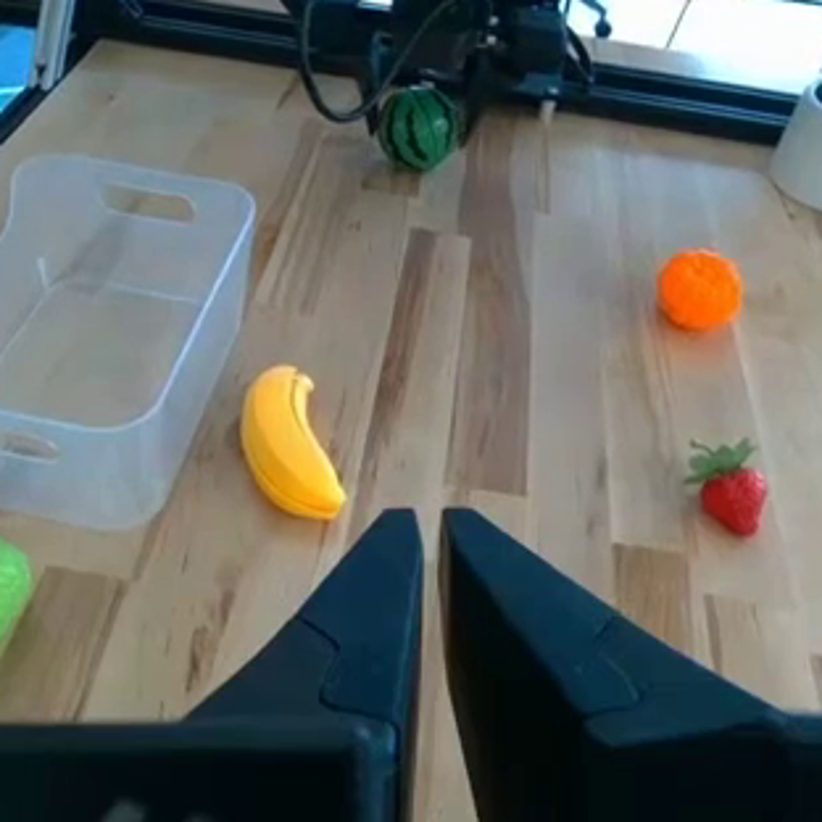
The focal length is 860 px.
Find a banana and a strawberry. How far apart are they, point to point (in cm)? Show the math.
Banana: pixel (291, 465), depth ≈ 41.4 cm
Strawberry: pixel (736, 486), depth ≈ 43.6 cm
Gap across the image ≈ 22.6 cm
Depth gap = 43.6 − 41.4 = 2.2 cm
Distance = √(gap across the image² + depth gap²) = √(22.6² + 2.2²) = 22.7 cm
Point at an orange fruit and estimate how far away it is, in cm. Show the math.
Position in the image: (699, 285)
Edges: (659, 291), (741, 291)
Span in pixels = 741 − 659 = 82 px
Real span ≈ 5.0 cm
Distance = focal length × real span / span in pixels = 860 × 5.0 / 82 = 52.4 cm
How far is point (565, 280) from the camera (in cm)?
58.4
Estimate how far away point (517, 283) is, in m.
0.58
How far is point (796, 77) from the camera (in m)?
0.82
